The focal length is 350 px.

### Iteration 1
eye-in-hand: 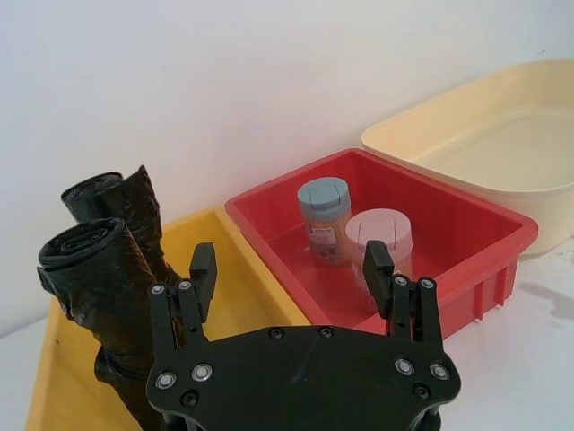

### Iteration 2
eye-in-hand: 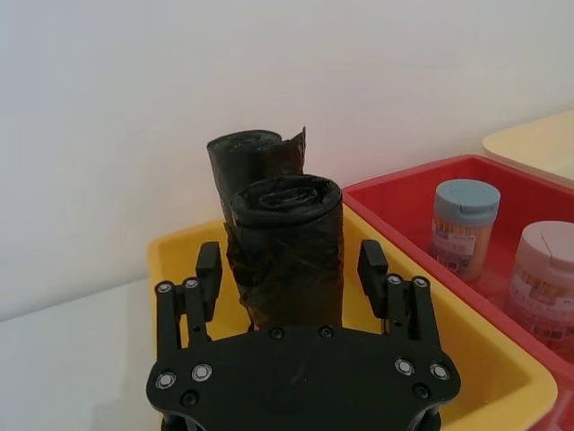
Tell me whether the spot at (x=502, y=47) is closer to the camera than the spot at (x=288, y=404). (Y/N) N
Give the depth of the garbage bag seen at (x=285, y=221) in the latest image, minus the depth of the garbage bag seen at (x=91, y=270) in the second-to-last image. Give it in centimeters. -4.3 cm
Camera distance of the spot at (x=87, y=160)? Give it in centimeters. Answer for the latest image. 29.0 cm
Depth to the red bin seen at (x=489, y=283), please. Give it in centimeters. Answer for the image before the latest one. 25.4 cm
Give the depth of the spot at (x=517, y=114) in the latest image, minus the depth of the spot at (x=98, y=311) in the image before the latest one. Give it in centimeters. 29.1 cm
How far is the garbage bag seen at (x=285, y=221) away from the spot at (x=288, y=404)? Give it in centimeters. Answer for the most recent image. 6.2 cm
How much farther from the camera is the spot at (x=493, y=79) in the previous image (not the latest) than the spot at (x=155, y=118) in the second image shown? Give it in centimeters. 24.3 cm
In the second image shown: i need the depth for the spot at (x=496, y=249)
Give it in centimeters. 34.4 cm
